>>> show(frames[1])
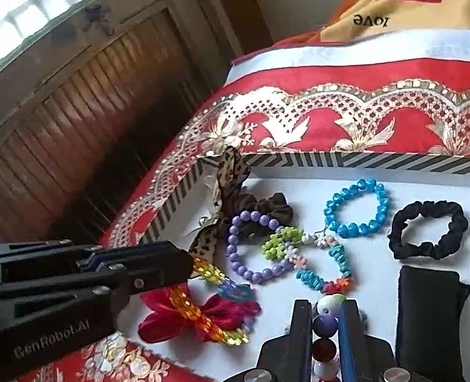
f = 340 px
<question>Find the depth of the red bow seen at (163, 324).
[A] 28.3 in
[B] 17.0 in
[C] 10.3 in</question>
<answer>[C] 10.3 in</answer>
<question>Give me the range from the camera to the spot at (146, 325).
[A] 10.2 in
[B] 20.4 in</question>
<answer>[A] 10.2 in</answer>
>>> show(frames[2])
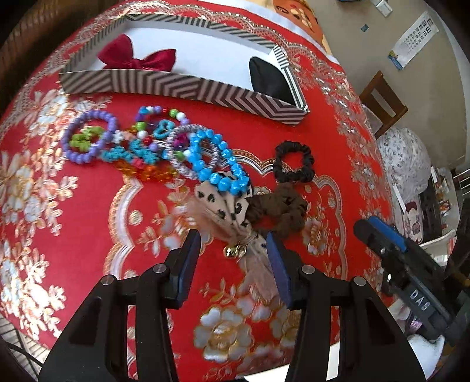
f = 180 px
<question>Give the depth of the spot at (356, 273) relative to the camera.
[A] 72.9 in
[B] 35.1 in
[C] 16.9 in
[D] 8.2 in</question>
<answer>[D] 8.2 in</answer>
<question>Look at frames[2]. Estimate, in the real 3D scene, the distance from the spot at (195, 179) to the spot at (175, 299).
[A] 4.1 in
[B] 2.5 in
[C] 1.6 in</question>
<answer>[A] 4.1 in</answer>
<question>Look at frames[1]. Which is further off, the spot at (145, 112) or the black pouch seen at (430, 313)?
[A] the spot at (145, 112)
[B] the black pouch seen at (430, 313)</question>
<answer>[A] the spot at (145, 112)</answer>
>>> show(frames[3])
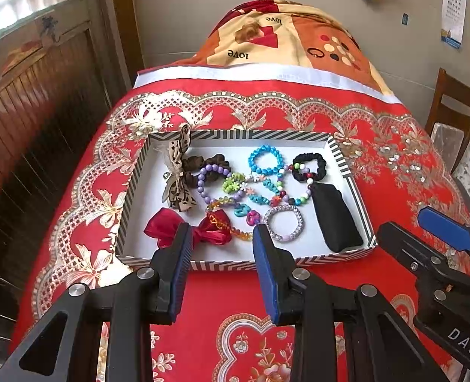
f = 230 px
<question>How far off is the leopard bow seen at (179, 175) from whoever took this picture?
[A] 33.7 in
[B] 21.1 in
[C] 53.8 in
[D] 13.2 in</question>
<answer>[D] 13.2 in</answer>
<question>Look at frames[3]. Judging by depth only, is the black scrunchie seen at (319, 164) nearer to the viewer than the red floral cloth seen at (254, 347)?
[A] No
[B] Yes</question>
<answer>[A] No</answer>
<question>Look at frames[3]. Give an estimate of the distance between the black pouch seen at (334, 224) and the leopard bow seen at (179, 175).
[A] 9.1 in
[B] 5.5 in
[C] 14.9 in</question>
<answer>[A] 9.1 in</answer>
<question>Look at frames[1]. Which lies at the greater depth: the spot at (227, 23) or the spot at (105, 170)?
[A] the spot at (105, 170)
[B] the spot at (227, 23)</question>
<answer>[B] the spot at (227, 23)</answer>
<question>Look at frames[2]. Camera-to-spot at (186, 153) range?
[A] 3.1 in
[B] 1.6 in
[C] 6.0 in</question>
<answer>[C] 6.0 in</answer>
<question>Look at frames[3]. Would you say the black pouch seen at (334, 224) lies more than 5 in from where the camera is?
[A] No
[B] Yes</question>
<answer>[B] Yes</answer>
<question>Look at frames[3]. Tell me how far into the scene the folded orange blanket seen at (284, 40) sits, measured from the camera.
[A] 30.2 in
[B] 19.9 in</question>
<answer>[B] 19.9 in</answer>
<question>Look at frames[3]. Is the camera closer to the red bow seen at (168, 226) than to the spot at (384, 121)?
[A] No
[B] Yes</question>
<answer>[B] Yes</answer>
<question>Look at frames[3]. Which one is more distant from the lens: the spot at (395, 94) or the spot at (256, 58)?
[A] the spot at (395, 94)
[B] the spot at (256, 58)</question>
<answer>[A] the spot at (395, 94)</answer>
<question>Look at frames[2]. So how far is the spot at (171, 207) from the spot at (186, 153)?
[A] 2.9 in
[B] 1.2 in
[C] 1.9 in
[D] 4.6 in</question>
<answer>[C] 1.9 in</answer>
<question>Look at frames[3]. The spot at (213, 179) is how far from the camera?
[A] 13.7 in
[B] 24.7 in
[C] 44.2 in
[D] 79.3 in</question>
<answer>[A] 13.7 in</answer>
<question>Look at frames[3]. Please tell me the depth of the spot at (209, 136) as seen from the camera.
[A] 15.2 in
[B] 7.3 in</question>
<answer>[A] 15.2 in</answer>
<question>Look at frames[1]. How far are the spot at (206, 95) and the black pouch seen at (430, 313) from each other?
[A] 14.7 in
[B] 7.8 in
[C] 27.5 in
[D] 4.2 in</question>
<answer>[C] 27.5 in</answer>
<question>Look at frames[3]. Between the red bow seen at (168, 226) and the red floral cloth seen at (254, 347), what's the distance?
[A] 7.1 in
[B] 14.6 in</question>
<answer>[A] 7.1 in</answer>
